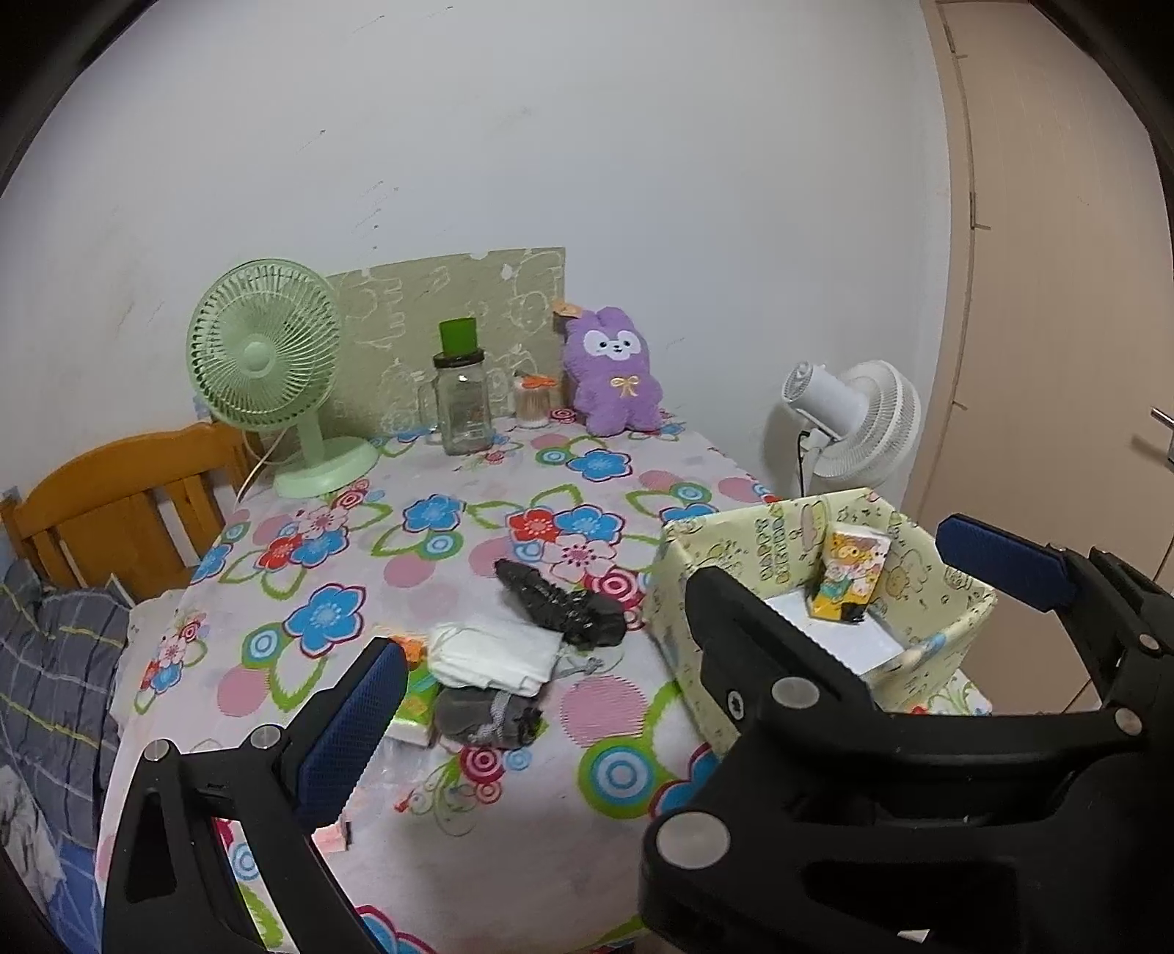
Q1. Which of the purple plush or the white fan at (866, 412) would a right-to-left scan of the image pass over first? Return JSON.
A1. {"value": "the white fan"}

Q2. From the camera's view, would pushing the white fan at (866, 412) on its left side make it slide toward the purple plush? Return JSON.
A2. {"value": "no"}

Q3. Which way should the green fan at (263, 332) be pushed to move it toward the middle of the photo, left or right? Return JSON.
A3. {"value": "right"}

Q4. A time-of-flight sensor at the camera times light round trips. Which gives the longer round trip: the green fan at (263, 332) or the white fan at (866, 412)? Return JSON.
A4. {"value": "the white fan"}

